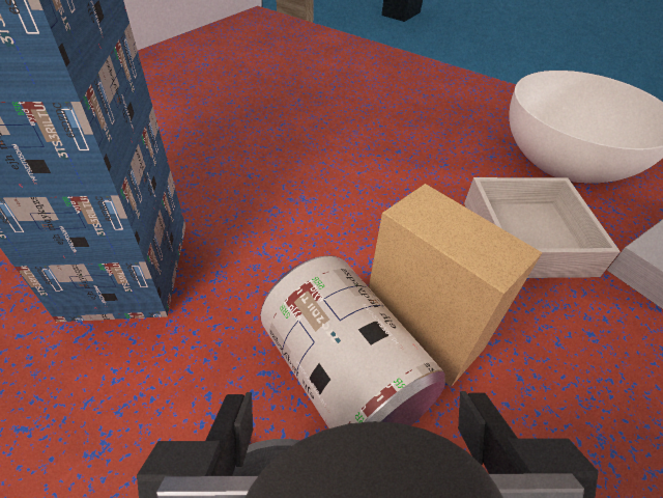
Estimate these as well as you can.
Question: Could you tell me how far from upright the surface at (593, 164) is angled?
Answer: approx. 13 degrees

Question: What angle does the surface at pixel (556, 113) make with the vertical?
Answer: approx. 38 degrees

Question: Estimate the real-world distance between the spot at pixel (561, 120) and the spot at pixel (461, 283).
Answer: approx. 411 millimeters

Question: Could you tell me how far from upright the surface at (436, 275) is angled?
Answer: approx. 0 degrees

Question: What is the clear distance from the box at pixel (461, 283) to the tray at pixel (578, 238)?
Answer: approx. 71 millimeters

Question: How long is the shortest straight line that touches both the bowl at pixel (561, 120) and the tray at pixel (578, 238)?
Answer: approx. 15 millimeters

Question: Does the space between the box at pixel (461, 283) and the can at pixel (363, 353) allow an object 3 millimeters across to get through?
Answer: yes

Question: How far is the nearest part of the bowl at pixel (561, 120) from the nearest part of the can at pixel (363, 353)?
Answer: approx. 265 millimeters

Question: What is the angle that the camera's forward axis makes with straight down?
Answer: approx. 43 degrees

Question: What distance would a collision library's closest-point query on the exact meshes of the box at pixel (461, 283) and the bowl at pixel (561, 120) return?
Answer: approx. 216 millimeters

